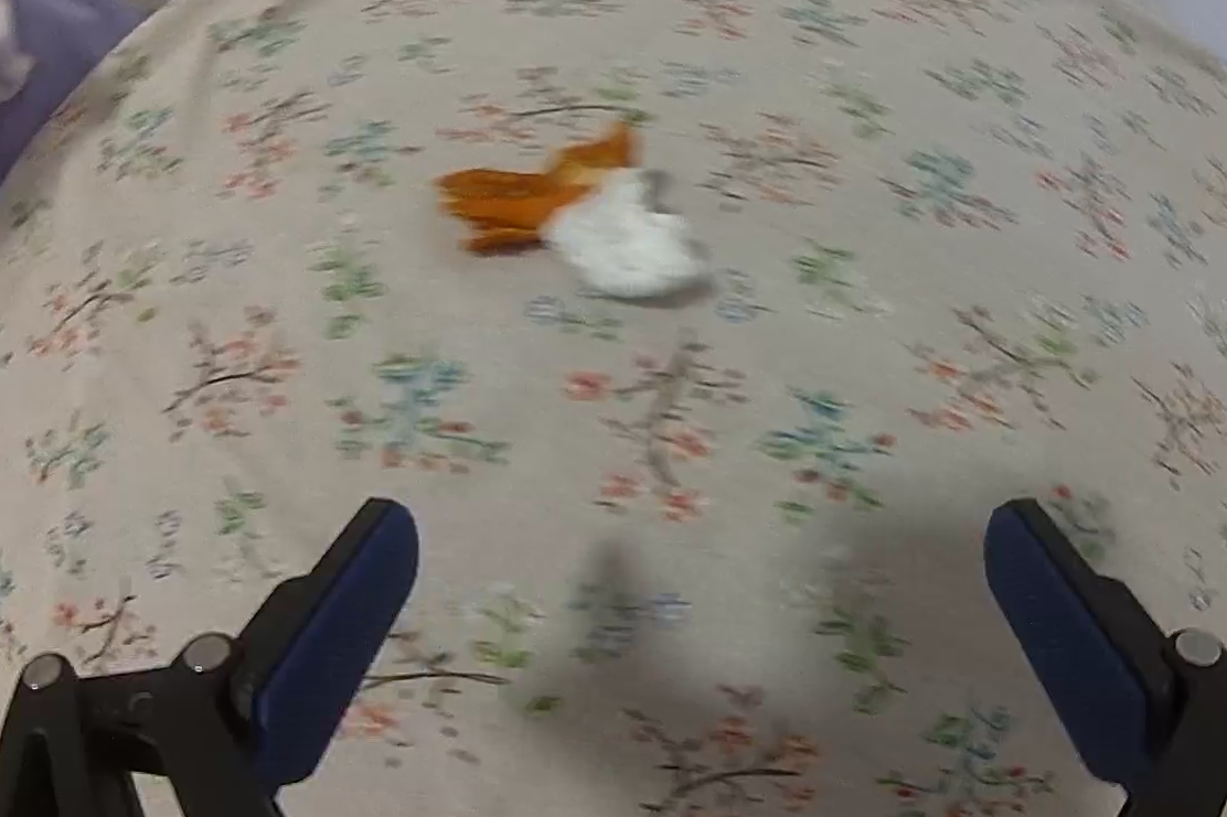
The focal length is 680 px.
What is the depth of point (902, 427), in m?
0.20
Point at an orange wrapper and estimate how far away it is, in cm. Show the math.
Position in the image: (518, 197)
Edge pixels: (458, 219), (634, 165)
Size in pixels = sqrt((634 - 458)^2 + (219 - 165)^2) = 184 px
Actual size: about 6.1 cm
Distance from the camera = focal length * actual size / size in pixels = 680 * 6.1 / 184 = 22.5 cm
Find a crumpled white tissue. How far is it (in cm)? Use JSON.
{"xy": [635, 251], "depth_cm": 20.6}
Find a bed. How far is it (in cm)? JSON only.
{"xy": [838, 87], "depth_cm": 28.0}
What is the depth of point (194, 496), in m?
0.17
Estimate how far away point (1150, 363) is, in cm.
22.7
